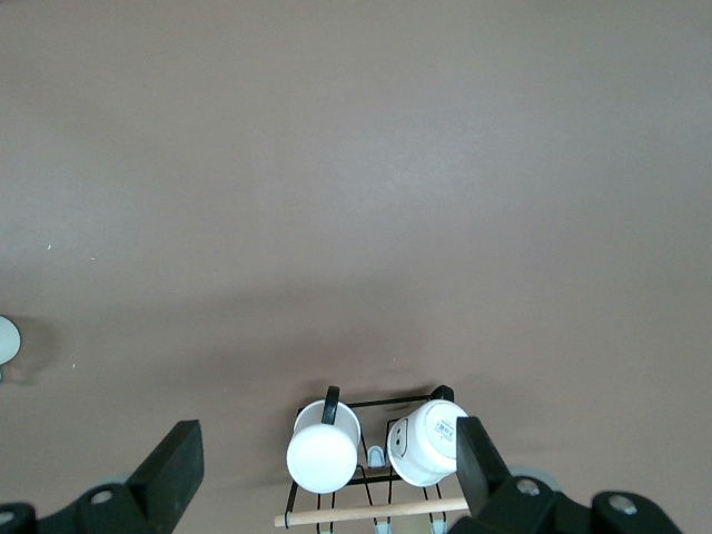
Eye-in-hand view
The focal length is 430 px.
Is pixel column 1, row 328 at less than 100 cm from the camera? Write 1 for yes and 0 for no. 1
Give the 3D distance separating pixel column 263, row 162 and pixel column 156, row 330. I get 30.2 cm.
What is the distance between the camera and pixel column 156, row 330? Roughly 65.2 cm from the viewpoint.
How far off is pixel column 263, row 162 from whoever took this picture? Its depth is about 62.1 cm.
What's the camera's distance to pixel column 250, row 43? Roughly 59.9 cm.
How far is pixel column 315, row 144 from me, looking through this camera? Around 61.8 cm.
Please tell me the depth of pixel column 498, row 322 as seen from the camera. I'd estimate 65.2 cm.
